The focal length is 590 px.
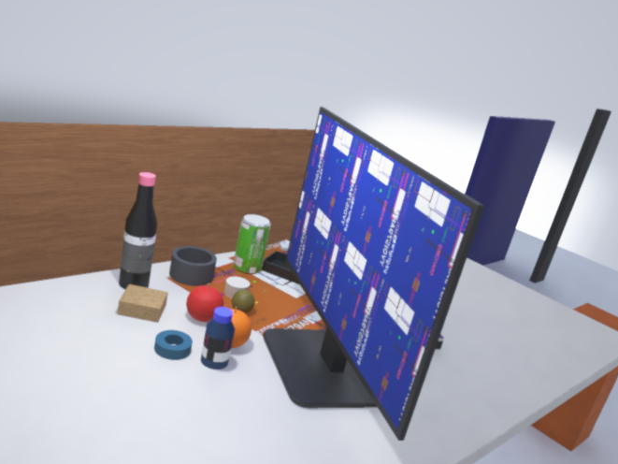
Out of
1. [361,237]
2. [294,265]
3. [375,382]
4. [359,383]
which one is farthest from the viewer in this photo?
[294,265]

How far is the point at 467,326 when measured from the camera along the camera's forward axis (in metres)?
1.325

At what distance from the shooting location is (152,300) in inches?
41.70

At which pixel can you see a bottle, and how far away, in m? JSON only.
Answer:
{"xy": [139, 237], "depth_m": 1.094}

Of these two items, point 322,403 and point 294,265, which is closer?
point 322,403

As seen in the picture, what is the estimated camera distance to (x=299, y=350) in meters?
1.055

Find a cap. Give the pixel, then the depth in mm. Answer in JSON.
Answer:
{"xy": [236, 285], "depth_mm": 1195}

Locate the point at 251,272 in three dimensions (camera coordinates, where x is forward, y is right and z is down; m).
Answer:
(1.320, -0.128, 0.091)

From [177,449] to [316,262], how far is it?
0.431m

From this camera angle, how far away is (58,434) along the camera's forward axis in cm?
74.6

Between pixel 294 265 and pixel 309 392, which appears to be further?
pixel 294 265

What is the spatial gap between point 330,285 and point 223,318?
0.644 ft

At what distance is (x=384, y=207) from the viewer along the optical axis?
2.833 feet

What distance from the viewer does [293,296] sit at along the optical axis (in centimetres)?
127.1

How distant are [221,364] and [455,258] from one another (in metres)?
0.448

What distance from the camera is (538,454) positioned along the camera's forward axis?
246.6cm

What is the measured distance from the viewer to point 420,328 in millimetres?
754

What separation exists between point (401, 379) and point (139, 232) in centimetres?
56.9

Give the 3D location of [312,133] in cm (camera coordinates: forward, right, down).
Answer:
(184.6, 1.1, -30.8)
